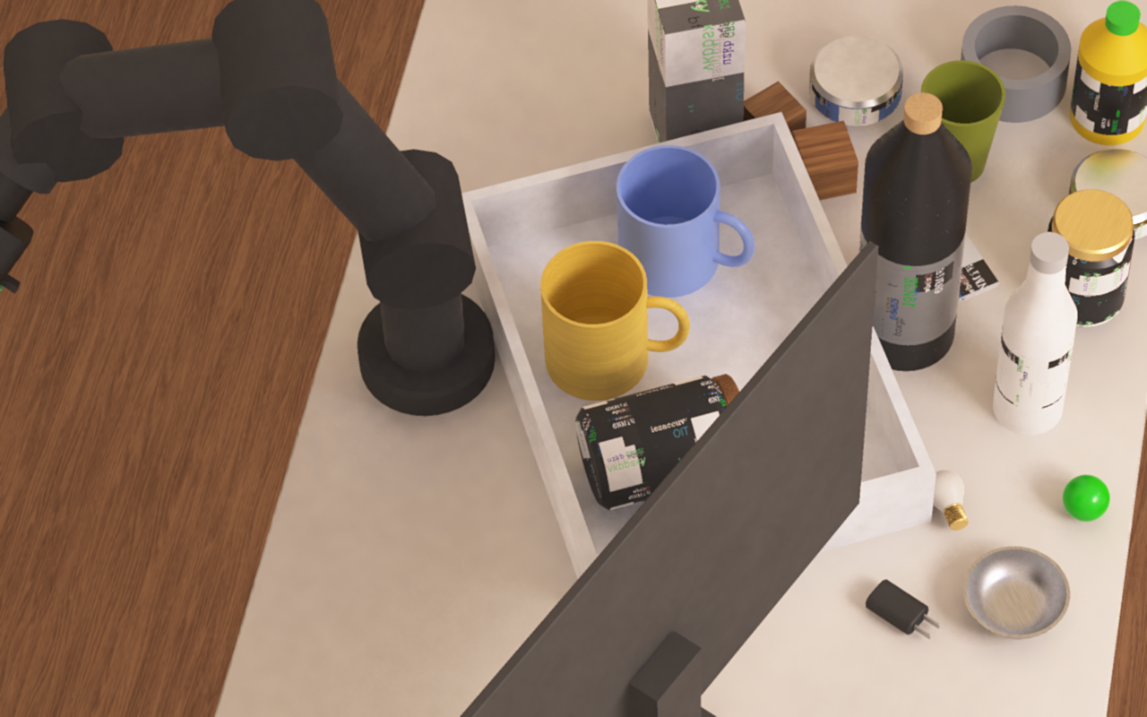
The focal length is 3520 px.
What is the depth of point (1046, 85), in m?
3.171
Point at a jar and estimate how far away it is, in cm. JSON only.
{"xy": [1095, 252], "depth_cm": 298.4}
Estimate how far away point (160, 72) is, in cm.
275.7
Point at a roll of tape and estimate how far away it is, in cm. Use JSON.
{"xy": [1032, 39], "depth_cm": 323.6}
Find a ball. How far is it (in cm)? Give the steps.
Position in the image: (1086, 497)
Edges: (1069, 481), (1102, 514)
Span in pixels = sqrt((1102 - 1069)^2 + (514 - 481)^2) = 47 px
Real span: about 3.9 cm
Distance from the camera = focal length * real span / span in pixels = 3520 * 3.9 / 47 = 292.1 cm
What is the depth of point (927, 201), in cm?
285.9
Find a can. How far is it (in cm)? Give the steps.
Position in the image: (856, 81)
Edges: (809, 80), (901, 80)
Span in pixels = 901 - 809 = 92 px
Real span: about 8.4 cm
Distance from the camera = focal length * real span / span in pixels = 3520 * 8.4 / 92 = 321.4 cm
